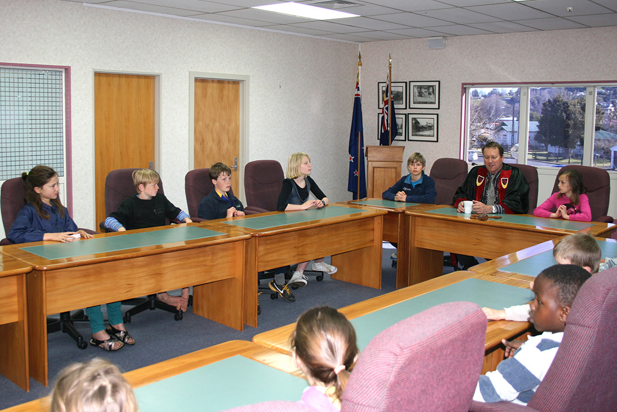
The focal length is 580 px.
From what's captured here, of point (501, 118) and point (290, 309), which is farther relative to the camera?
point (501, 118)

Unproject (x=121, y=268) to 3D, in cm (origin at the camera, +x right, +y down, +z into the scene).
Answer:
(-98, 33, 304)

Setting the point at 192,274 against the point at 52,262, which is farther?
the point at 192,274

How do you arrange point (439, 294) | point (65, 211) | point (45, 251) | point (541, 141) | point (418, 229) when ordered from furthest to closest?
point (541, 141)
point (418, 229)
point (65, 211)
point (45, 251)
point (439, 294)

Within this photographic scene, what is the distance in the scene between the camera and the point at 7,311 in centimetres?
268

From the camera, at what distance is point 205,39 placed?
638 centimetres

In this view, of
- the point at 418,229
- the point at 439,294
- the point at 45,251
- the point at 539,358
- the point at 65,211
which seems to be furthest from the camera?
the point at 418,229

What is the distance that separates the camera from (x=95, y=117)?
5.71 meters

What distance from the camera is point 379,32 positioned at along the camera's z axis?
715 cm

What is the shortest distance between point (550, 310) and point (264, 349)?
0.90 m

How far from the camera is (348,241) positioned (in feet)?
14.6

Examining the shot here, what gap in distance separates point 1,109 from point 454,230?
3.97 meters

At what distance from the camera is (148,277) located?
318 centimetres

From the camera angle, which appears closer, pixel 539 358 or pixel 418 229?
pixel 539 358

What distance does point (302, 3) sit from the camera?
527 cm

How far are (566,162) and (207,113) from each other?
14.2 feet

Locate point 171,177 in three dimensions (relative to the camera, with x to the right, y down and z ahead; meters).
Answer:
(-1.48, -0.31, 6.25)

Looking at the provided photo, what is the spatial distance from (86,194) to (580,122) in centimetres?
556

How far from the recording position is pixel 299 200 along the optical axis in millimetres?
4711

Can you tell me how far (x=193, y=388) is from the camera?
158cm

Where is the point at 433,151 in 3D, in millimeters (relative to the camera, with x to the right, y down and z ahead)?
(1699, -741, 7794)

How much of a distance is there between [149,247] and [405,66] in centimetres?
564

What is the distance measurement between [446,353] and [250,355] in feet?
2.93
